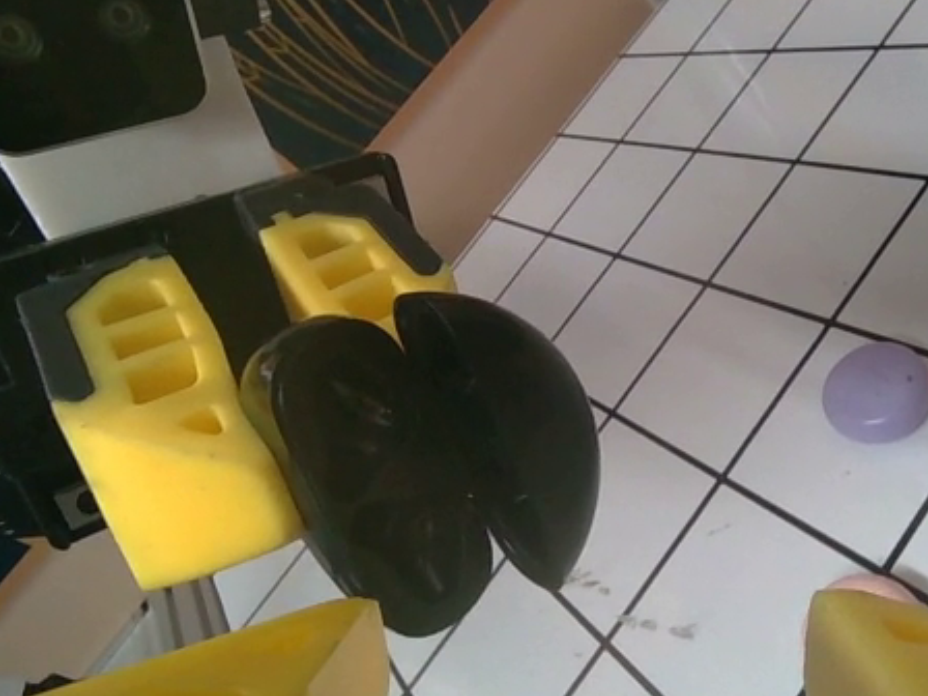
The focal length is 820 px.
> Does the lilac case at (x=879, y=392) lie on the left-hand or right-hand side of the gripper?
right
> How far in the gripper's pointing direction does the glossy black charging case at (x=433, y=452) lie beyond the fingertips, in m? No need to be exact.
0.02 m
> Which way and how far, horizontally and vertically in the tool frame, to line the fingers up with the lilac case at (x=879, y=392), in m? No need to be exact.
0.13 m right; 0.11 m down
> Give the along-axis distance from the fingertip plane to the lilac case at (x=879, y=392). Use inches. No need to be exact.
10 in
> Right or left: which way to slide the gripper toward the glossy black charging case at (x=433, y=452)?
left
